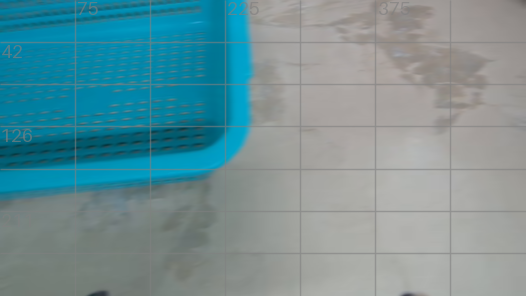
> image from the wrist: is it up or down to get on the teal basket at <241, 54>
up
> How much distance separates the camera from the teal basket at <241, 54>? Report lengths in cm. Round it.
22 cm
